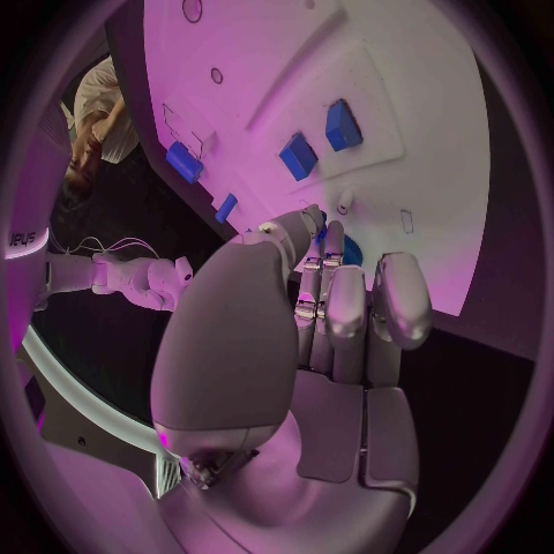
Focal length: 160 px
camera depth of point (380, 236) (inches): 4.8
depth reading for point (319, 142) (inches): 3.4
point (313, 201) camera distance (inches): 5.7
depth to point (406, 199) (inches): 3.2
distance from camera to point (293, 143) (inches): 3.4
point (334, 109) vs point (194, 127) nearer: point (334, 109)
